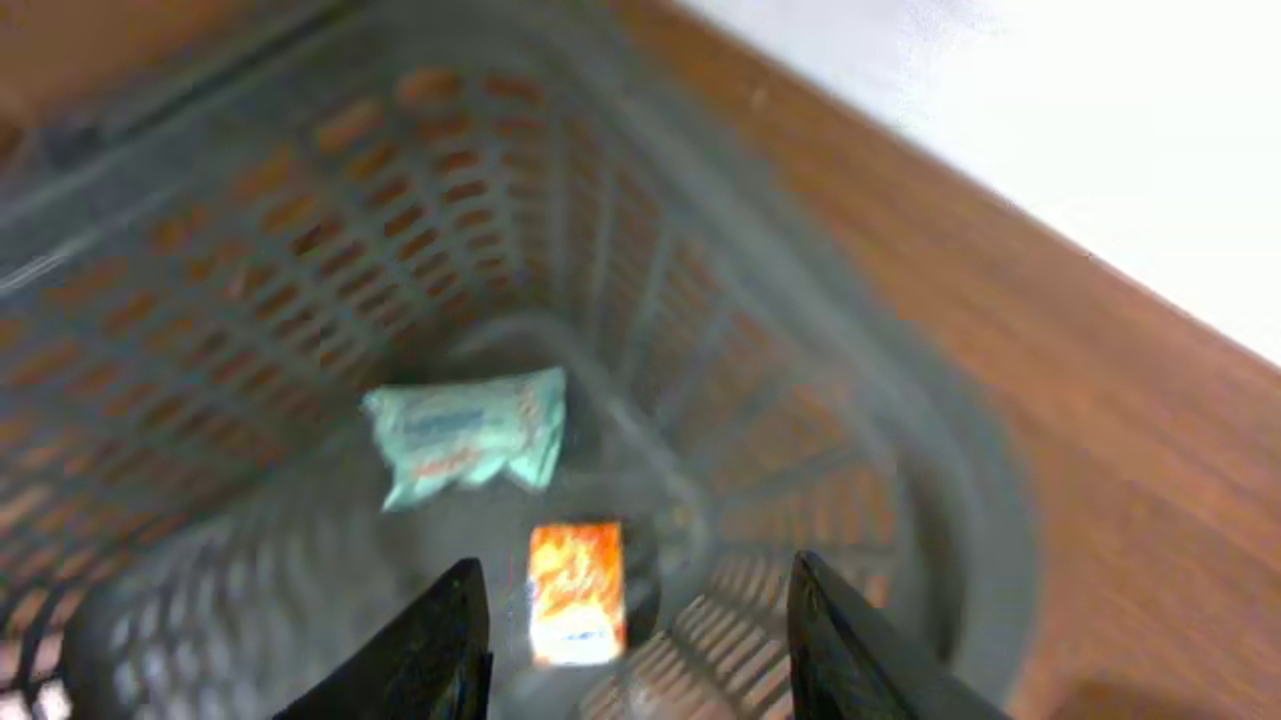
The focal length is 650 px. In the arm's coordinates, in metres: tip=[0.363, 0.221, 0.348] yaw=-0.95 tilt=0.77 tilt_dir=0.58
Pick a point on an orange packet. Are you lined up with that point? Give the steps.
Orange packet: pixel (577, 589)
Spot straight below the gripper: (618, 579)
Error right in the image ≈ -0.024 m
Error up in the image ≈ -0.006 m
Image right, in the arm's axes = (cos(yaw), sin(yaw)) = (cos(-0.95), sin(-0.95)) = (0.582, -0.813)
Image up, in the arm's axes = (-sin(yaw), cos(yaw)) = (0.813, 0.582)
Move = error right × image right + error up × image up = -0.024 × (0.582, -0.813) + (-0.006) × (0.813, 0.582) = (-0.019, 0.016) m
Goal = tip + move = (0.363, 0.221) + (-0.019, 0.016) = (0.344, 0.237) m
Length of the move = √((-0.019)² + 0.016²) = 0.025 m
Lined up (within 0.02 m)? 0.025 ≥ 0.02, so no
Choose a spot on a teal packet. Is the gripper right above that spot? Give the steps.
Teal packet: pixel (471, 435)
Spot straight below the gripper: (618, 579)
Error right in the image ≈ -0.091 m
Error up in the image ≈ 0.082 m
Image right, in the arm's axes = (cos(yaw), sin(yaw)) = (cos(-0.95), sin(-0.95)) = (0.582, -0.813)
Image up, in the arm's axes = (-sin(yaw), cos(yaw)) = (0.813, 0.582)
Move = error right × image right + error up × image up = -0.091 × (0.582, -0.813) + 0.082 × (0.813, 0.582) = (0.014, 0.122) m
Goal = tip + move = (0.363, 0.221) + (0.014, 0.122) = (0.377, 0.343) m
Length of the move = √(0.014² + 0.122²) = 0.123 m
Lined up (within 0.02 m)? 0.123 ≥ 0.02, so no
